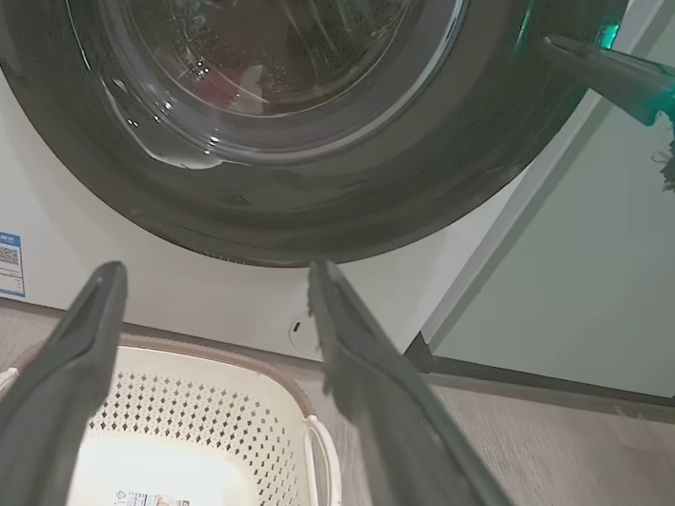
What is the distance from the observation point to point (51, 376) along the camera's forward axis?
2.87 inches

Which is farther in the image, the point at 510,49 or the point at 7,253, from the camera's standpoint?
the point at 7,253

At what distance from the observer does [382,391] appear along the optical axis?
7.8 cm

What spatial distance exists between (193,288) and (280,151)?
0.24 meters

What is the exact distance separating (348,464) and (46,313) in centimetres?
47.0

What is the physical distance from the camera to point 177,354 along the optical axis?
1.586ft

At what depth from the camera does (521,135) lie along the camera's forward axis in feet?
1.44

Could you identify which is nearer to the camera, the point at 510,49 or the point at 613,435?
the point at 510,49

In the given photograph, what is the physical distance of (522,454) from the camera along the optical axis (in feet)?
2.50

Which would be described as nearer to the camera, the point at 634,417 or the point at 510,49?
the point at 510,49

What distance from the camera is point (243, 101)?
0.46 metres

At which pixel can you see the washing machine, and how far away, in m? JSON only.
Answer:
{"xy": [196, 294], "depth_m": 0.605}

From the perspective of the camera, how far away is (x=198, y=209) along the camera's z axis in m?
0.48

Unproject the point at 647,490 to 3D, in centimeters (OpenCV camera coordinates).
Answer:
(45.0, 34.9, 80.3)

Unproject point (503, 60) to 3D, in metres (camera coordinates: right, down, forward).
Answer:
(0.134, -0.159, 0.410)

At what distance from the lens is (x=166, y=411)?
1.722 feet

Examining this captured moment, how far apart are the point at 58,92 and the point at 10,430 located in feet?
1.42

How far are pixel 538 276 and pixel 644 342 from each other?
23.1 cm
